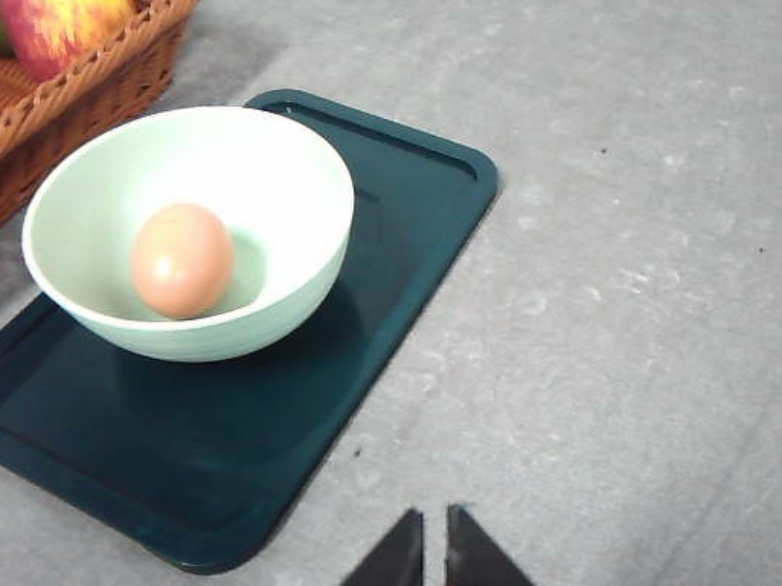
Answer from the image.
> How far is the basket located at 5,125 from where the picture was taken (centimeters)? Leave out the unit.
31.9
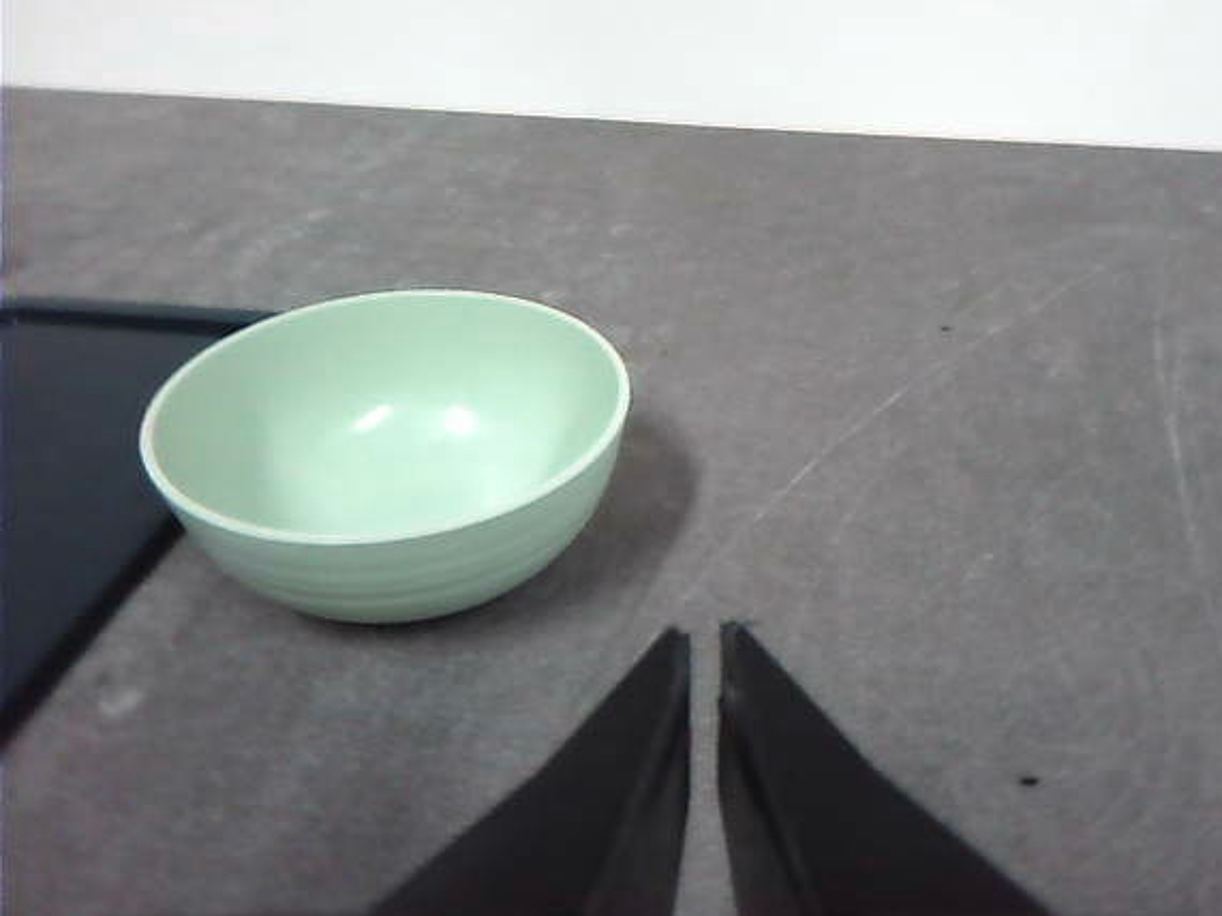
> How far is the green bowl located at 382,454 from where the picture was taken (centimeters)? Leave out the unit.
35.0
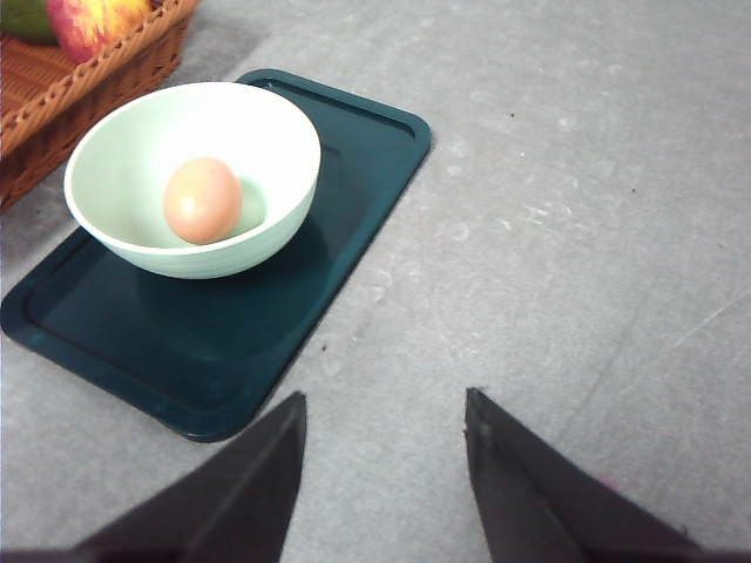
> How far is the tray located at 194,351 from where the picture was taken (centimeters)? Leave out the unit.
29.0
